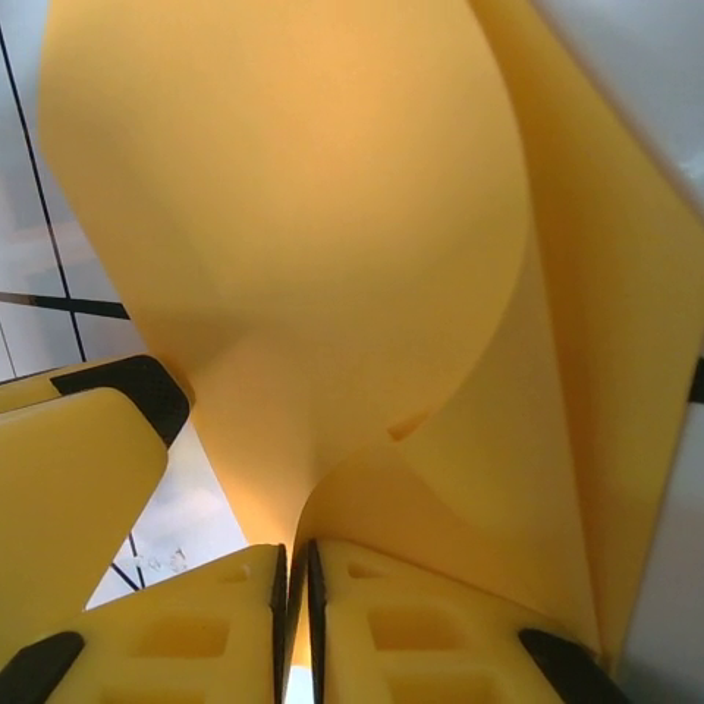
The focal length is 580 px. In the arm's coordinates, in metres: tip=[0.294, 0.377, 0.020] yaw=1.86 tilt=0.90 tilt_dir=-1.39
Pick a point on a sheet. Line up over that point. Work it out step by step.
Sheet: at (304, 220)
Where the gripper would land: (327, 556)
Gap right in the picture ≈ -0.002 m
Gap up in the picture ≈ 0.055 m
Picture right, in the arm's axes = (cos(yaw), sin(yaw)) = (cos(1.86), sin(1.86)) = (-0.285, 0.958)
Picture up, in the arm's axes = (-sin(yaw), cos(yaw)) = (-0.958, -0.285)
Move = gap right * picture right + gap up * picture up = -0.002 * (-0.285, 0.958) + 0.055 * (-0.958, -0.285) = (-0.052, -0.018) m
Target = tip + move = (0.294, 0.377) + (-0.052, -0.018) = (0.242, 0.359) m
Distance to move = sqrt((-0.052)^2 + (-0.018)^2) = 0.055 m
Lined up before the move (within 0.02 m)? 0.055 >= 0.02, so no
